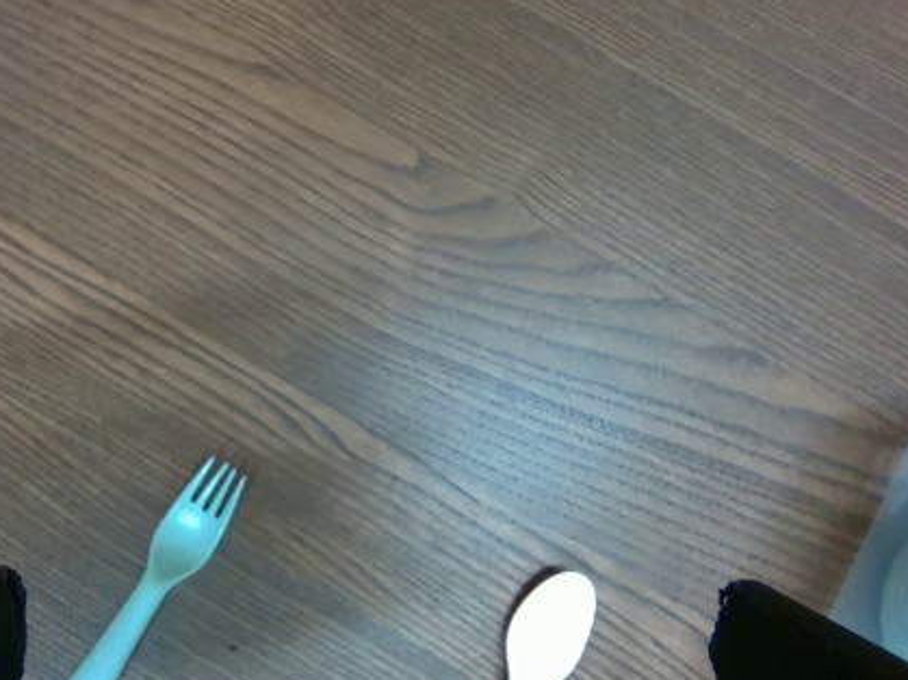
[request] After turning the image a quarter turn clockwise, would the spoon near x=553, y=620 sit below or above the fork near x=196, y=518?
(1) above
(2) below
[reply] (2)
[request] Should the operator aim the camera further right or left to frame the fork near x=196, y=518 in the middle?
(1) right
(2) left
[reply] (2)
